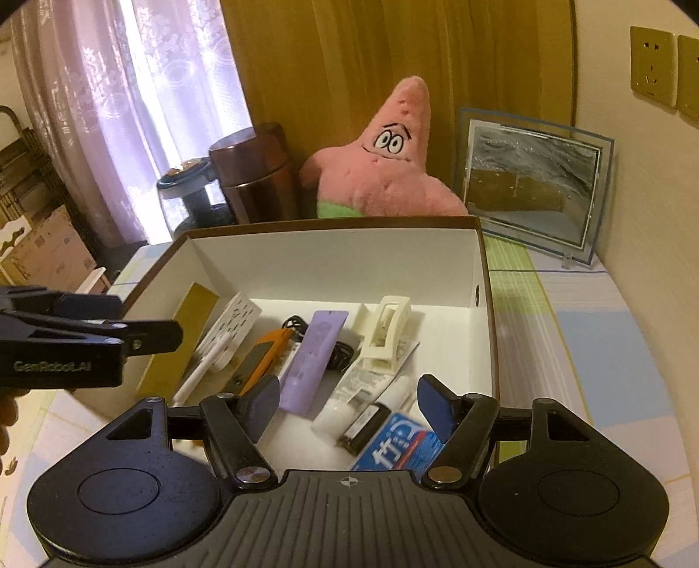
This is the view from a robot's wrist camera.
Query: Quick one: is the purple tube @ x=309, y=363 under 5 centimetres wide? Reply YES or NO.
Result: YES.
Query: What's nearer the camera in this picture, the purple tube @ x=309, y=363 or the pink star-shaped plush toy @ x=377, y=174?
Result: purple tube
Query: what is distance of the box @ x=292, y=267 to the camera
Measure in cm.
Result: 36.9
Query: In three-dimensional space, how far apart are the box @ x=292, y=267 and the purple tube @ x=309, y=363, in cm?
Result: 12.4
